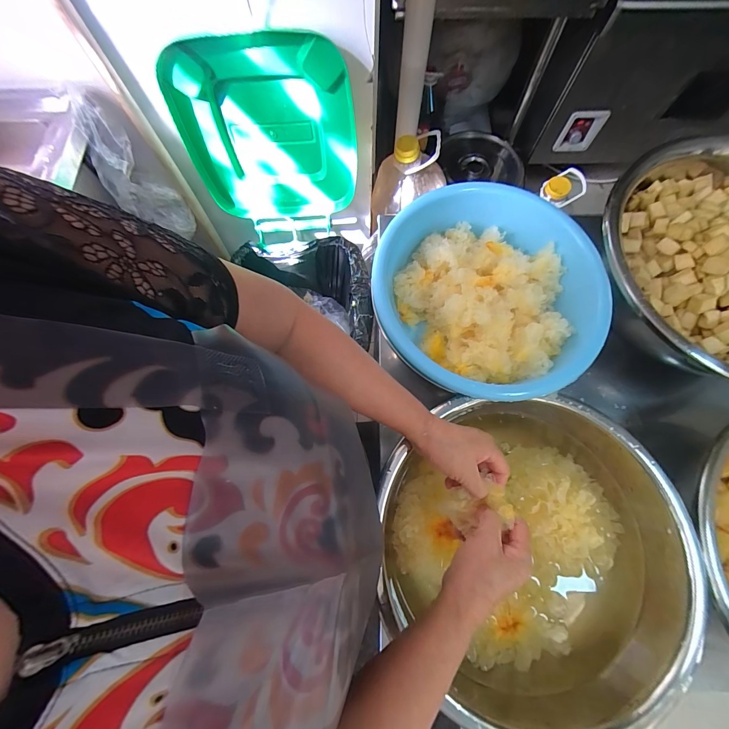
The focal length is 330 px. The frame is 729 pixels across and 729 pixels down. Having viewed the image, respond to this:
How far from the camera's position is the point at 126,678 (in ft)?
0.42

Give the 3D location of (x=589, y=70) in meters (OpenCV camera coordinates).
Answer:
(0.793, -1.038, 1.170)

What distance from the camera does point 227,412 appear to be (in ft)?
0.60

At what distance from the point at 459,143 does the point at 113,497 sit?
64.23 inches

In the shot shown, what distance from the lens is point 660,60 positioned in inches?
44.39

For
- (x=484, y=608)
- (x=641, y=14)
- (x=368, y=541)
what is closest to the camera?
(x=368, y=541)

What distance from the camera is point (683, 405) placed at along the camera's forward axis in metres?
0.68

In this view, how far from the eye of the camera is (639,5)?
3.317ft

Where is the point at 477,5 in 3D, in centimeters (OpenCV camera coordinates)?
(32.8, -104.4, 96.4)

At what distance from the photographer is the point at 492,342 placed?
478mm

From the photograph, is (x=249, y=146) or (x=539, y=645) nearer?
(x=539, y=645)

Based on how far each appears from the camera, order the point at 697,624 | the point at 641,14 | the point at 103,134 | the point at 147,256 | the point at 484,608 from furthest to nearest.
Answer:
the point at 641,14 → the point at 103,134 → the point at 697,624 → the point at 484,608 → the point at 147,256

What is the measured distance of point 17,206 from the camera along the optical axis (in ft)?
0.51

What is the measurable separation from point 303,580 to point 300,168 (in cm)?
88.6

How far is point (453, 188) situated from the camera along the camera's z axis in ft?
1.72

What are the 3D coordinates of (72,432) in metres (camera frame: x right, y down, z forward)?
(-0.119, 0.028, 0.135)

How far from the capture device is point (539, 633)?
16.37 inches

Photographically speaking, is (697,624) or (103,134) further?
(103,134)

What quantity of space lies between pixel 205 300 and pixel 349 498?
0.18 meters

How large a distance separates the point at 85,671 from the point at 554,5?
1698 mm

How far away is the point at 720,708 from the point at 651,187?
5.557 ft

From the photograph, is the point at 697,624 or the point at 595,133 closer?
the point at 697,624

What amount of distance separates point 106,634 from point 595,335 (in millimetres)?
579
